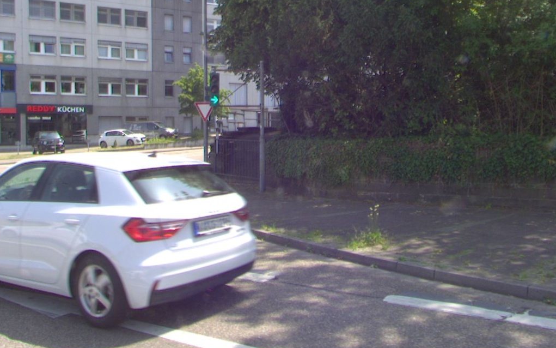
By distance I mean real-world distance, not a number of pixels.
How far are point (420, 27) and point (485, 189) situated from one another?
3292 millimetres

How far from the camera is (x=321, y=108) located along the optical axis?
44.2 ft

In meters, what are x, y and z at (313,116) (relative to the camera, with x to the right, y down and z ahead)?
(0.89, -1.38, 13.27)

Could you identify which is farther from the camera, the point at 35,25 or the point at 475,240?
the point at 35,25

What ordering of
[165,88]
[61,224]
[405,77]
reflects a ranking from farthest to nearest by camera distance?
[165,88] → [405,77] → [61,224]

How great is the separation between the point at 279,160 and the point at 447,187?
16.9 feet

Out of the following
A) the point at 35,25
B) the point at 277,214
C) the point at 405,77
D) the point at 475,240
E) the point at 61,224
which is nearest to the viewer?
the point at 61,224

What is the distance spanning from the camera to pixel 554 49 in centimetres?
962

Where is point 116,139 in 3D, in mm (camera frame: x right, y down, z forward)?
(-13475, -2793, 44148)

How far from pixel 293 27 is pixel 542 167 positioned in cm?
603

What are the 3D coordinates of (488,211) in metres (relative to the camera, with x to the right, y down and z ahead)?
(3.99, 0.67, 10.30)

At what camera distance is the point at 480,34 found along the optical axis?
10.3m

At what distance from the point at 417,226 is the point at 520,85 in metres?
3.80

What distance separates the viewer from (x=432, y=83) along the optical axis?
10911mm

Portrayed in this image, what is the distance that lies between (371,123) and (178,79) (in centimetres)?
4383

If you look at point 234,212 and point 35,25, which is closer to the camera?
point 234,212

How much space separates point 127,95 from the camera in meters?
51.4

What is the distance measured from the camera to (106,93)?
50.5 metres

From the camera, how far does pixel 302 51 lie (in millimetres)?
12341

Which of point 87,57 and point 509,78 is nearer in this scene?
point 509,78

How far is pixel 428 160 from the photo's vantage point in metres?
11.1

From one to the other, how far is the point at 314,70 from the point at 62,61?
4087 cm

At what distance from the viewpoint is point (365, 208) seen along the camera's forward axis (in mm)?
11156
